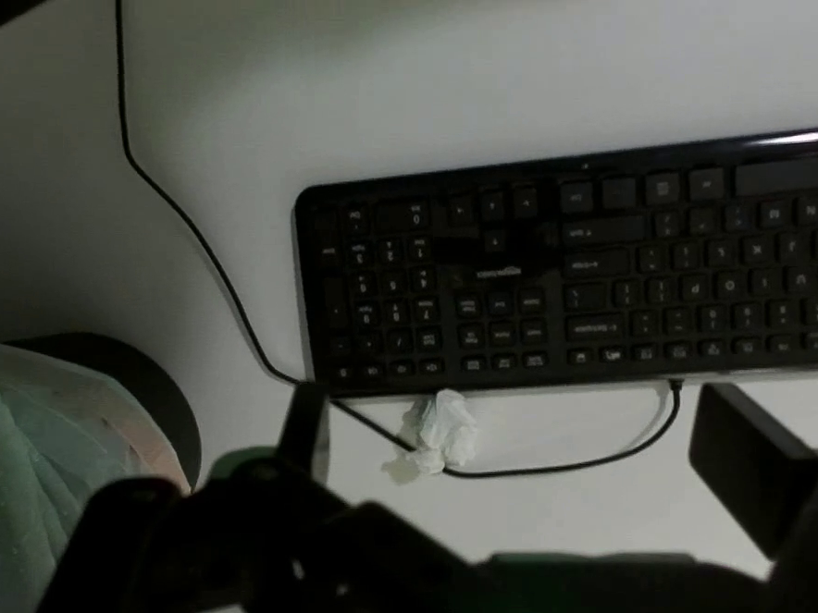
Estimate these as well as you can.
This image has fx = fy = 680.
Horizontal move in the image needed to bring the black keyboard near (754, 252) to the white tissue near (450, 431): left.
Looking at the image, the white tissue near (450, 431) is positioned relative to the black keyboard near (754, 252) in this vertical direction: down.
